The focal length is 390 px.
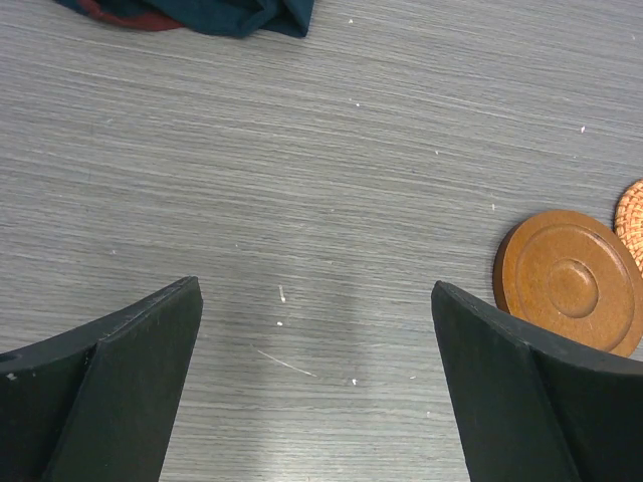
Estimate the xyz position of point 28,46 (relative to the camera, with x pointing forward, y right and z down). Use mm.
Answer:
(250, -188, -126)

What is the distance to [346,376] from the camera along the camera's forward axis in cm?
23.2

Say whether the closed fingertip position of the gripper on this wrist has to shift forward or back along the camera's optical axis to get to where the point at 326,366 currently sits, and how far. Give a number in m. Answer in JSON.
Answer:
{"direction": "forward", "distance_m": 0.081}

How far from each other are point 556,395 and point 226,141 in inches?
9.15

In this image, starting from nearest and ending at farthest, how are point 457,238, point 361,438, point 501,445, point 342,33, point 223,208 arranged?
point 501,445
point 361,438
point 223,208
point 457,238
point 342,33

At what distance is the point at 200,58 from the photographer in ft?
0.880

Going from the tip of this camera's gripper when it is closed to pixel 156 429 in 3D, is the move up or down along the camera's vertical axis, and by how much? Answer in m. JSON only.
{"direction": "down", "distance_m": 0.035}

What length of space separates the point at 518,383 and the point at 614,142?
0.318 meters

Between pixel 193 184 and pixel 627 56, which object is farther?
pixel 627 56

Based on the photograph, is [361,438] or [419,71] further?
[419,71]

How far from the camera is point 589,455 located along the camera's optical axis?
0.066 metres

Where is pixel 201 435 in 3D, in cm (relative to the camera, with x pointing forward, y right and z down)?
(21.0, -6.5, 10.4)

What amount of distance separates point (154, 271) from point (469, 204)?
0.691 ft

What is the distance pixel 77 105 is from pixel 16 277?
0.111m

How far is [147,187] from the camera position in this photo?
0.240m

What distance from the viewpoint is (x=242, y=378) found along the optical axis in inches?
8.72

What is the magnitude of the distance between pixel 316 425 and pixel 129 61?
259 millimetres

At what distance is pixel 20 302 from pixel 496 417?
0.237m

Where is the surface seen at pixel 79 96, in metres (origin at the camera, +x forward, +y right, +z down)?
(0.247, -0.153, -0.092)

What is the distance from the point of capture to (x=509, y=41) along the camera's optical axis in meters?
0.320

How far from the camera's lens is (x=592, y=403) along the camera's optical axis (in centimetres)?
6.2

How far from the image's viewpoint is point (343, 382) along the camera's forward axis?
0.230 meters

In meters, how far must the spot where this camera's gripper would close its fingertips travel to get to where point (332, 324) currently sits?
0.094

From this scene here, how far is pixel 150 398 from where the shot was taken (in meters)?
0.105

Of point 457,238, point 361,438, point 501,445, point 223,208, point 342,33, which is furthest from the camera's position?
point 342,33

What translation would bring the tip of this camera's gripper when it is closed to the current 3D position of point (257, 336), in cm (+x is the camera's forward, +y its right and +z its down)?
(7.9, -3.5, 3.8)

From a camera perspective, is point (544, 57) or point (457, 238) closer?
point (457, 238)
